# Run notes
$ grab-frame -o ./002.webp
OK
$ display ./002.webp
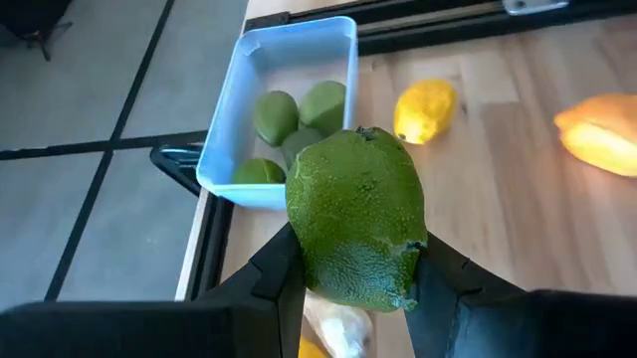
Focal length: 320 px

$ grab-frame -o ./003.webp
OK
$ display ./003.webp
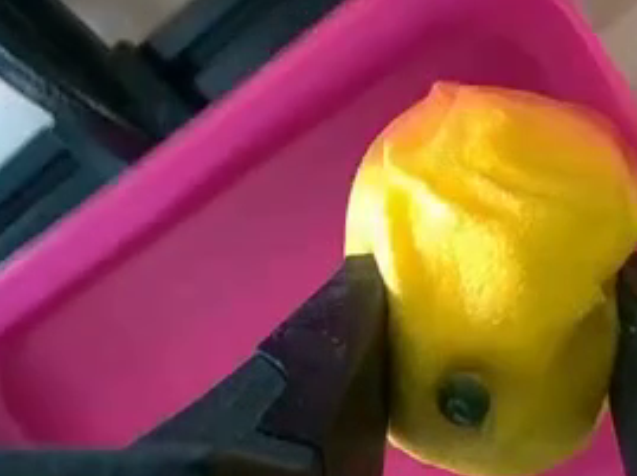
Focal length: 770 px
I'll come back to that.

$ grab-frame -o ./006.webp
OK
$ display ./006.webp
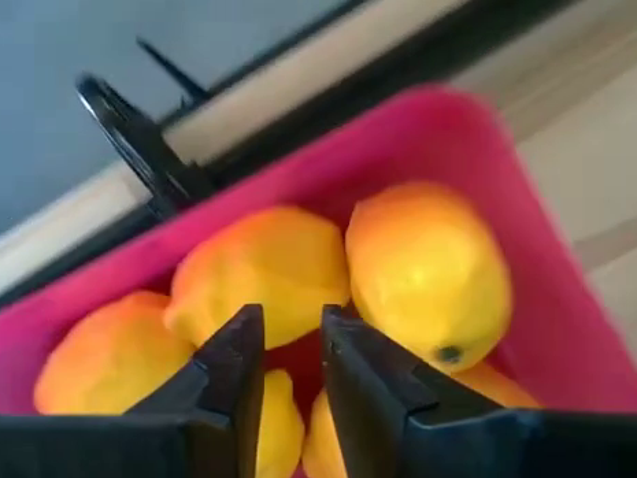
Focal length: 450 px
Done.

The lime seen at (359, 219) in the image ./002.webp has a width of 0.033 metres.
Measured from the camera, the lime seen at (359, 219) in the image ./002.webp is 0.077 metres away.
